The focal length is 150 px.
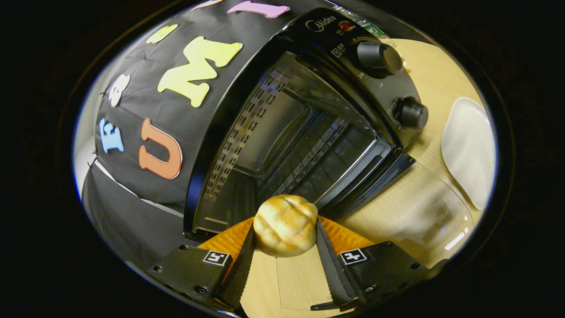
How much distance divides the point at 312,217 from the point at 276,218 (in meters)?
0.036

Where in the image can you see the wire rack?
(309,154)

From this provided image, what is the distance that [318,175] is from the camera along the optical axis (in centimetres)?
22.6

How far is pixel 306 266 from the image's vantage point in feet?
0.567

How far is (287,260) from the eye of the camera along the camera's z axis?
0.697 ft

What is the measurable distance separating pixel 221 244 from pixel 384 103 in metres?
0.189

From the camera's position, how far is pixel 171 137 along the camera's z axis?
0.438 metres

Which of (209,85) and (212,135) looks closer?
(212,135)

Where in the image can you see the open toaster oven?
[309,133]

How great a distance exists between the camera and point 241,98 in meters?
0.082

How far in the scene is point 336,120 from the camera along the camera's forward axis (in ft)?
0.729

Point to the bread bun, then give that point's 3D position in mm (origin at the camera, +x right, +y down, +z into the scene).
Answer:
[285,225], at (2, 62, 110)

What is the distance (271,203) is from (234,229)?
0.047 metres

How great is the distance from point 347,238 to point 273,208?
0.073 m

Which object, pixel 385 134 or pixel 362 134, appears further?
pixel 362 134

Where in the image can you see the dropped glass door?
(423, 216)

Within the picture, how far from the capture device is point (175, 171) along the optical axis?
508 mm

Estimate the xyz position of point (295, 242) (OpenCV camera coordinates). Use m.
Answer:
(0.011, 0.079, 0.101)

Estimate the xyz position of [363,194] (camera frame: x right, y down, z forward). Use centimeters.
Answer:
(10.6, 4.8, 15.8)

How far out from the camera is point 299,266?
181 millimetres

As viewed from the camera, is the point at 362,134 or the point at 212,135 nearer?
the point at 212,135
